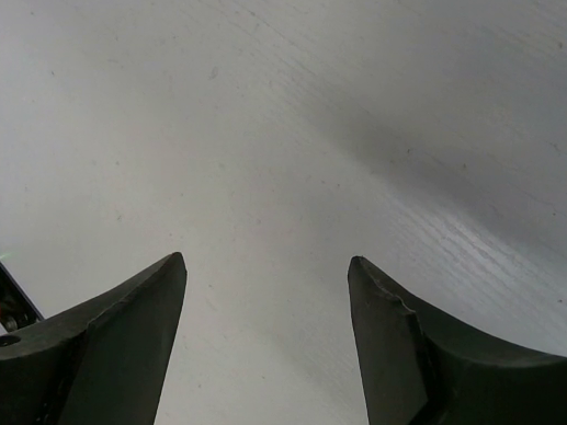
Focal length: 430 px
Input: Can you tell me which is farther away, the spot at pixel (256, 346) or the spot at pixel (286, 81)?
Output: The spot at pixel (256, 346).
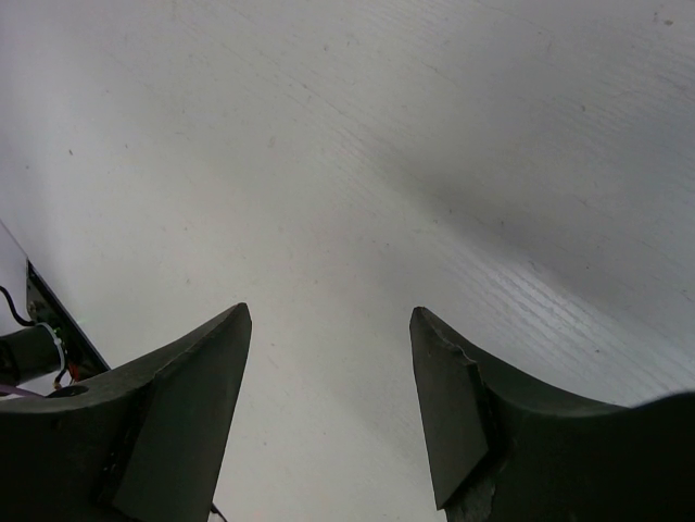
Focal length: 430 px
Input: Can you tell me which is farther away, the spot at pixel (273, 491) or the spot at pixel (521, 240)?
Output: The spot at pixel (273, 491).
